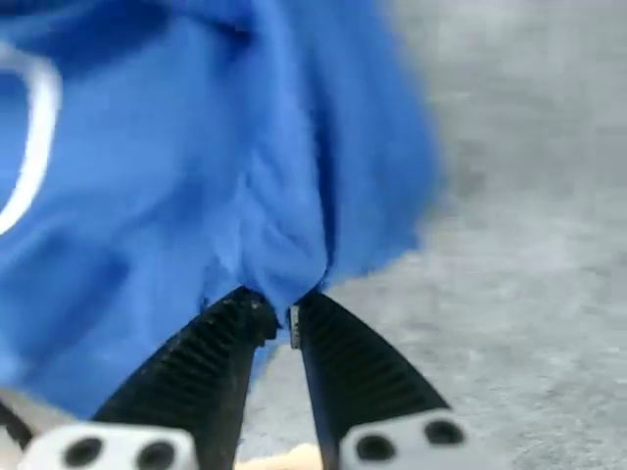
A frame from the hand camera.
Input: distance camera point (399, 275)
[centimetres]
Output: 17.0 cm
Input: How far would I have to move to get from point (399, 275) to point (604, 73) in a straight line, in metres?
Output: 0.090 m
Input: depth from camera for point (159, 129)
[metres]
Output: 0.142 m
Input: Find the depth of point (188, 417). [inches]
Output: 3.2 in
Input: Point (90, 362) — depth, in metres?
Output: 0.184 m
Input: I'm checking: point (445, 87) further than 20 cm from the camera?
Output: no
